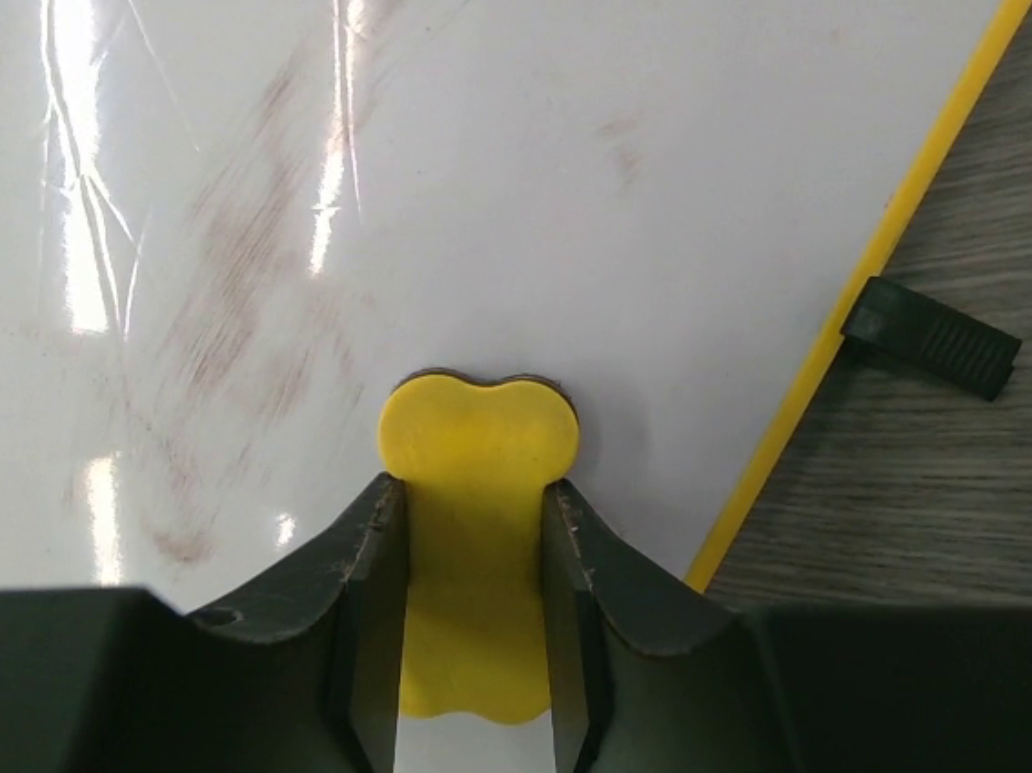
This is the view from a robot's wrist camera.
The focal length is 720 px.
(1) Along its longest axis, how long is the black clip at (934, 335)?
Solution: 0.033m
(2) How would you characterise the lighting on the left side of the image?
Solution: Bright light produces several strong white reflections there.
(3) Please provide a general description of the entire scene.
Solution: Two dark gripper fingers hold a yellow object with a scalloped end over a glossy white board. The board bears reddish-brown smudges and has a yellow edge. A small black plastic piece projects from that edge over a grey, wood-grained surface.
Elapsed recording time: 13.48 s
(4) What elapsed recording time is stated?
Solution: 13.48 s
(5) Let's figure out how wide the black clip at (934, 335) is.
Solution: 0.013m
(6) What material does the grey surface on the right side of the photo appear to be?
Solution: Wood or wood-effect laminate
